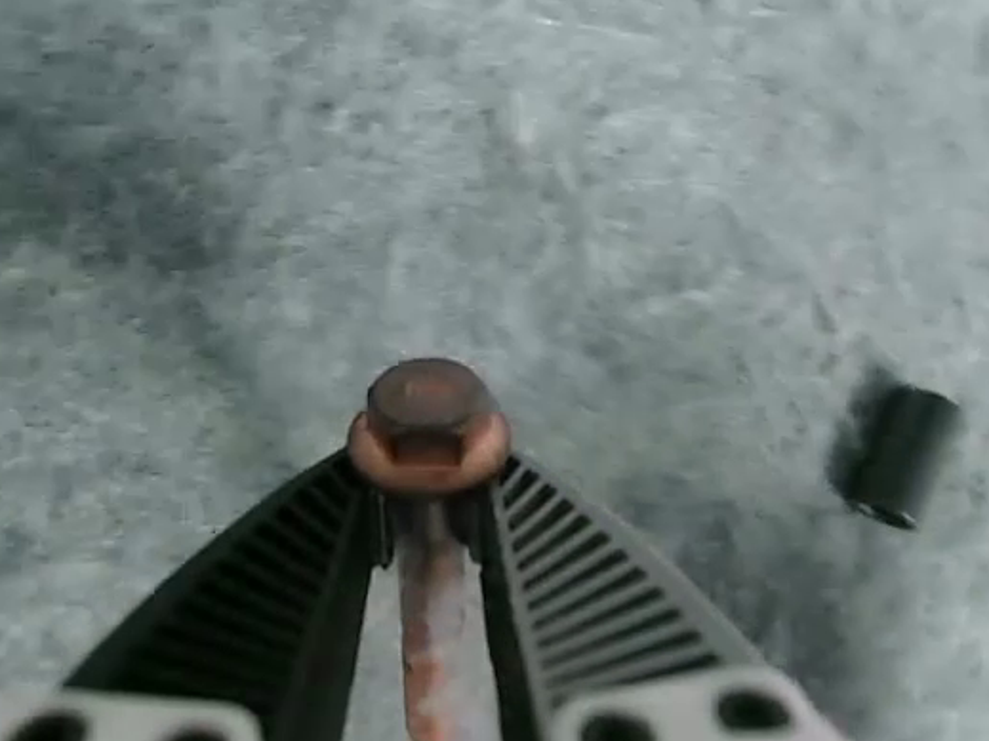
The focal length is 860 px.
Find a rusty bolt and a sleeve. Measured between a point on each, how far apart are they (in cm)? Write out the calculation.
Rusty bolt: pixel (425, 427), depth ≈ 11.2 cm
Sleeve: pixel (896, 456), depth ≈ 21.9 cm
Gap in the image plane ≈ 11.7 cm
Depth gap = 21.9 - 11.2 = 10.7 cm
Total distance = √(gap in the image plane² + depth gap²) = √(11.7² + 10.7²) = 15.9 cm
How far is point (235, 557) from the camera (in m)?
0.098
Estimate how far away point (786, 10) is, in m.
0.235
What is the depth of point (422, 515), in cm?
11.6
